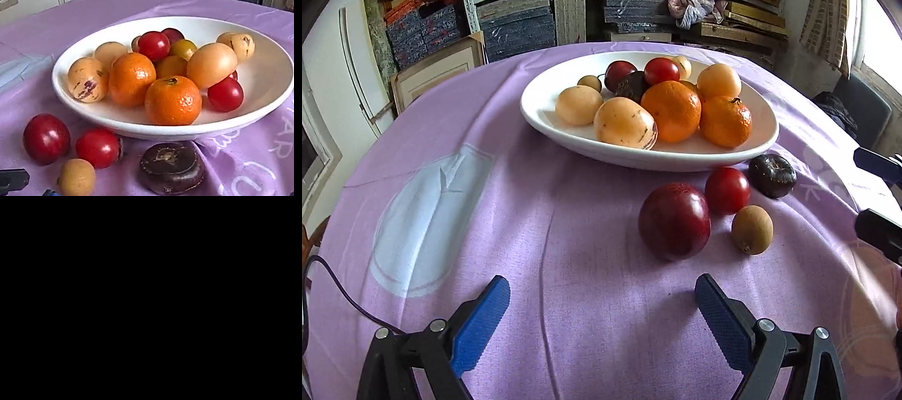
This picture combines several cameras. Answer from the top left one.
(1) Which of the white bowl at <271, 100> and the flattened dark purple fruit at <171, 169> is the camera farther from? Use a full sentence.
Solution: Of the two, the white bowl at <271, 100> and the flattened dark purple fruit at <171, 169>, the farther is the white bowl.
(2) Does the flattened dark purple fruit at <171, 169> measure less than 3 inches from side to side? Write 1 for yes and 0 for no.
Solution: 1
